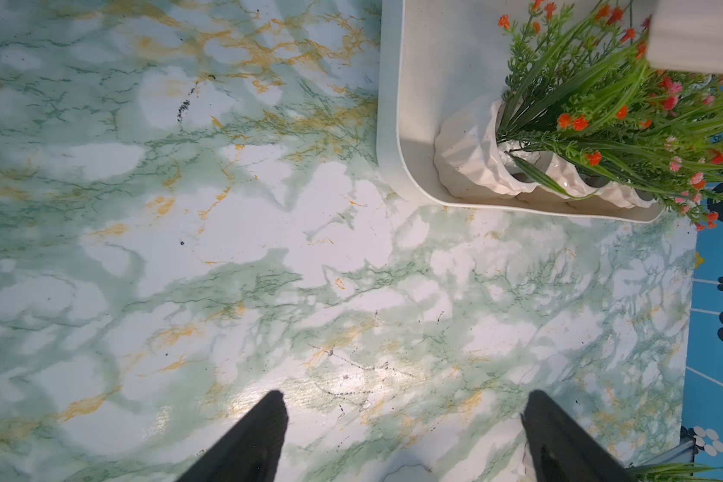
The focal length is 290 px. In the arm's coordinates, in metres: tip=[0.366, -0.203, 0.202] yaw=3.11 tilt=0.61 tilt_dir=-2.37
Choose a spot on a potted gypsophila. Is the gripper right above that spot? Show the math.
Potted gypsophila: at (668, 124)
Going straight down, the gripper lands at: (310, 294)
Error right in the picture: about 0.224 m
Error up in the picture: about 0.124 m
Picture right, in the arm's axes = (cos(yaw), sin(yaw)) = (cos(3.11), sin(3.11)) = (-1.000, 0.032)
Picture up, in the arm's axes = (-sin(yaw), cos(yaw)) = (-0.032, -1.000)
Move = error right * picture right + error up * picture up = 0.224 * (-1.000, 0.032) + 0.124 * (-0.032, -1.000) = (-0.228, -0.117) m
Target = tip + move = (0.366, -0.203) + (-0.228, -0.117) = (0.138, -0.320) m
Distance to move = sqrt((-0.228)^2 + (-0.117)^2) = 0.256 m
Lined up (within 0.02 m)? 0.256 >= 0.02, so no
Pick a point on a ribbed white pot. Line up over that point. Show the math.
Ribbed white pot: at (477, 169)
Going straight down, the gripper lands at: (310, 294)
Error right in the picture: about 0.130 m
Error up in the picture: about 0.103 m
Picture right, in the arm's axes = (cos(yaw), sin(yaw)) = (cos(3.11), sin(3.11)) = (-1.000, 0.032)
Picture up, in the arm's axes = (-sin(yaw), cos(yaw)) = (-0.032, -1.000)
Move = error right * picture right + error up * picture up = 0.130 * (-1.000, 0.032) + 0.103 * (-0.032, -1.000) = (-0.133, -0.099) m
Target = tip + move = (0.366, -0.203) + (-0.133, -0.099) = (0.233, -0.302) m
Distance to move = sqrt((-0.133)^2 + (-0.099)^2) = 0.166 m
Already lined up (within 0.02 m)? 0.166 >= 0.02, so no
